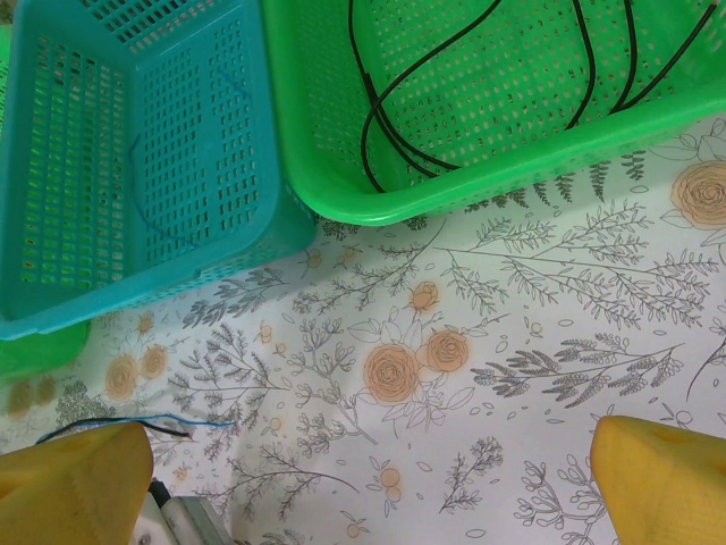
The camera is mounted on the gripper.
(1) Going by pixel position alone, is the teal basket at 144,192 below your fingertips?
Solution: no
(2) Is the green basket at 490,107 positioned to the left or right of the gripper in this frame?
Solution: right
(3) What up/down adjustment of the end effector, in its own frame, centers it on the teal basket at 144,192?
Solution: 4.1 centimetres down
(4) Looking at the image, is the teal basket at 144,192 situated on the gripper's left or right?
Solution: left
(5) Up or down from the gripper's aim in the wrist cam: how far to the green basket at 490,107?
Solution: 4.6 centimetres up
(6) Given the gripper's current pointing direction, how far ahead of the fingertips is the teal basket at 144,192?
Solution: 36.2 centimetres
